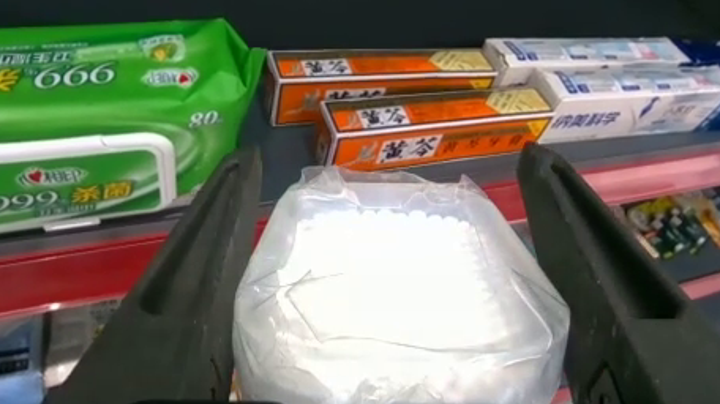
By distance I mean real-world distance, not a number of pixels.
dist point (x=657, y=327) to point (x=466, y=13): 61.0cm
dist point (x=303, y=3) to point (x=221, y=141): 32.7cm
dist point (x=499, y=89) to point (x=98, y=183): 29.8cm
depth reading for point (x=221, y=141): 28.2cm
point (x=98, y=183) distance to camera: 26.6cm
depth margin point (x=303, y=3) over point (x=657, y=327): 47.5cm
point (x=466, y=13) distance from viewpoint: 63.0cm
